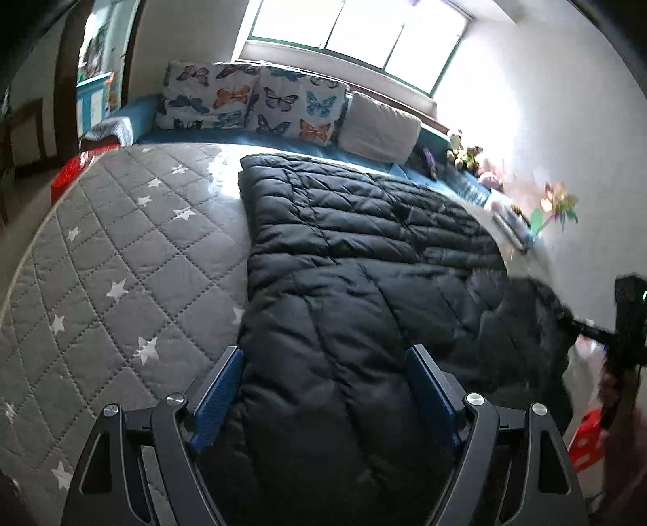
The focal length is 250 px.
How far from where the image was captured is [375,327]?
0.187 meters

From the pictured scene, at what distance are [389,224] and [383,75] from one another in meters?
2.625

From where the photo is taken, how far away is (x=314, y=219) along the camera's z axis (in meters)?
0.274

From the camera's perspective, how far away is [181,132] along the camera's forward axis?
3.926 feet

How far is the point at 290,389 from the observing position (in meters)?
0.139

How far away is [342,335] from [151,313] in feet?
0.560

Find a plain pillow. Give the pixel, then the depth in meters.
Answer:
[378,128], 1.589 meters

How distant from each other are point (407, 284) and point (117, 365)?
0.954 feet

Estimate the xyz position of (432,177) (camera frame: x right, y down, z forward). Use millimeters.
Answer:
(980, -882, 1861)

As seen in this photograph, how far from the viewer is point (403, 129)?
1623 mm

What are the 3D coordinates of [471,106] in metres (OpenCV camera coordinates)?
(1.633, -1.856, 1.789)

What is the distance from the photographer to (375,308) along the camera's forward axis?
0.204 meters

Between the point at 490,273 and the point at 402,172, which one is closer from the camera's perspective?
the point at 490,273

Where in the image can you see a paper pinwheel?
[556,206]

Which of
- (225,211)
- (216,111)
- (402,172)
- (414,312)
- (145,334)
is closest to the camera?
(145,334)

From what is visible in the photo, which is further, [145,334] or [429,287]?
[429,287]

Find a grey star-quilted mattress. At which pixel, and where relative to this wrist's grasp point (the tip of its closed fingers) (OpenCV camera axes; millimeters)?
(121, 251), offset (-223, -65, 80)

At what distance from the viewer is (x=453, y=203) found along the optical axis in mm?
473

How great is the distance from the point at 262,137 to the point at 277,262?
4.959 ft

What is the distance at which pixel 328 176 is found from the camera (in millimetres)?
363
